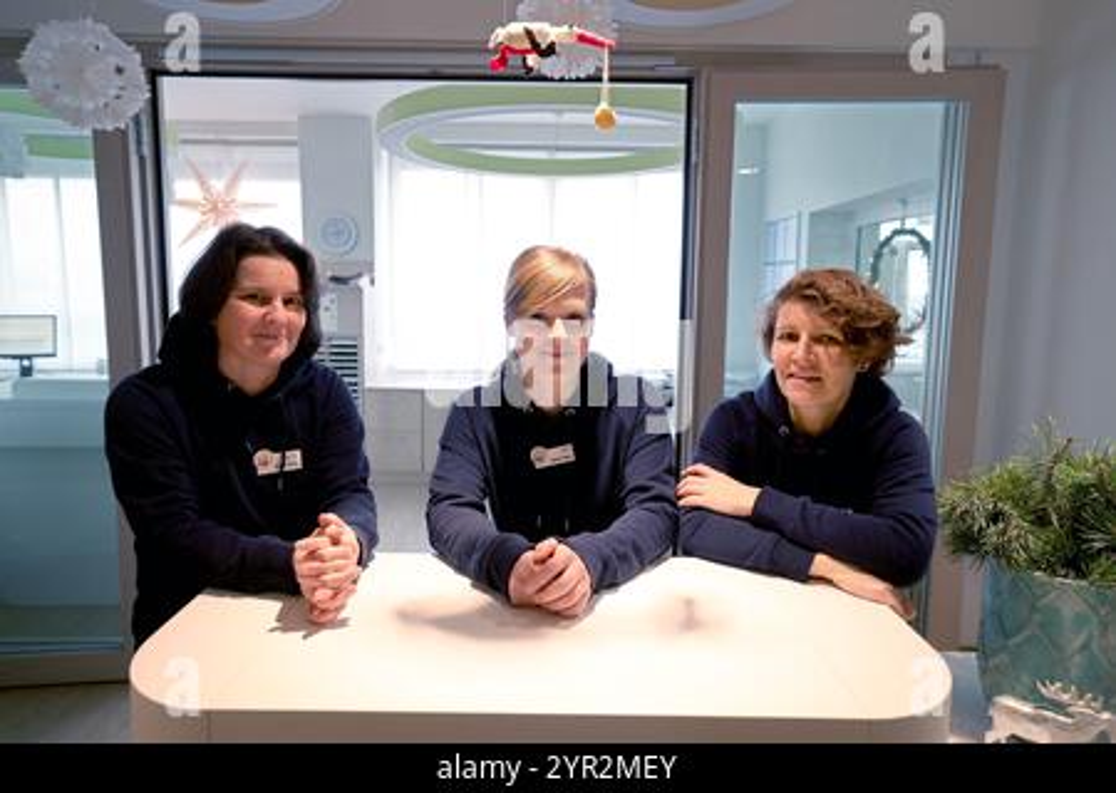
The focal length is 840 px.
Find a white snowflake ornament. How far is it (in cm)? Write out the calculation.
Location: (85, 73)
Edges: (31, 40), (140, 107)
Size in pixels = √((140 − 31)² + (107 − 40)²) = 128 px
Real size ≈ 24.1 cm
Distance = focal length × real size ÷ size in pixels = 840 × 24.1 ÷ 128 = 158.2 cm
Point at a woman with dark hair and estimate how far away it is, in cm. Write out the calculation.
Location: (244, 442)
Edges: (239, 224), (244, 591)
Size in pixels = √((244 − 239)² + (591 − 224)²) = 367 px
Real size ≈ 65.3 cm
Distance = focal length × real size ÷ size in pixels = 840 × 65.3 ÷ 367 = 149.5 cm
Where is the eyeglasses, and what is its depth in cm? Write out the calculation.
Location: (551, 328)
Edges: (512, 328), (591, 328)
Size in pixels = 591 − 512 = 79 px
Real size ≈ 13.7 cm
Distance = focal length × real size ÷ size in pixels = 840 × 13.7 ÷ 79 = 145.7 cm
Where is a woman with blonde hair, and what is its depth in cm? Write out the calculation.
Location: (551, 454)
Edges: (551, 608), (556, 251)
Size in pixels = √((556 − 551)² + (608 − 251)²) = 357 px
Real size ≈ 64.1 cm
Distance = focal length × real size ÷ size in pixels = 840 × 64.1 ÷ 357 = 150.8 cm
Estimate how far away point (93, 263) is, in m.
2.62
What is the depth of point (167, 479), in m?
1.42
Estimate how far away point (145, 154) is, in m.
2.55
